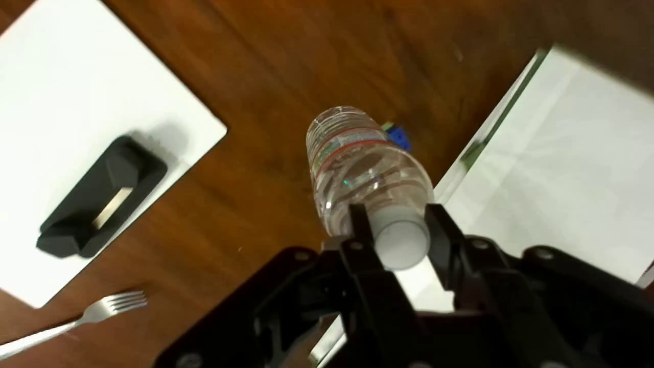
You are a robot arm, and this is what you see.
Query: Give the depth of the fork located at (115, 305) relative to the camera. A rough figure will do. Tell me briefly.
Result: 46 centimetres from the camera.
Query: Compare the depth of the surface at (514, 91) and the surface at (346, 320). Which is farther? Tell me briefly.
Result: Probably the surface at (514, 91).
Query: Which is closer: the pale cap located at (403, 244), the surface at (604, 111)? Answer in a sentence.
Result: The pale cap located at (403, 244) is the nearer one.
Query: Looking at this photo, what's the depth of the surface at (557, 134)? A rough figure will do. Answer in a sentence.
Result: Its depth is about 48 centimetres.
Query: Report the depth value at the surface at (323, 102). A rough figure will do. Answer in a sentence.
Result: It's roughly 45 centimetres from the lens.
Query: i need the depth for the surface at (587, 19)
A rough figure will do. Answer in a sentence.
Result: It's about 52 centimetres away.
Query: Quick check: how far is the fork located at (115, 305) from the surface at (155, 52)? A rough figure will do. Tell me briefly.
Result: 30 centimetres or so.
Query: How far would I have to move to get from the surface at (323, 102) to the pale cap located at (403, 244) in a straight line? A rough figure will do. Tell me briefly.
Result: ~32 centimetres
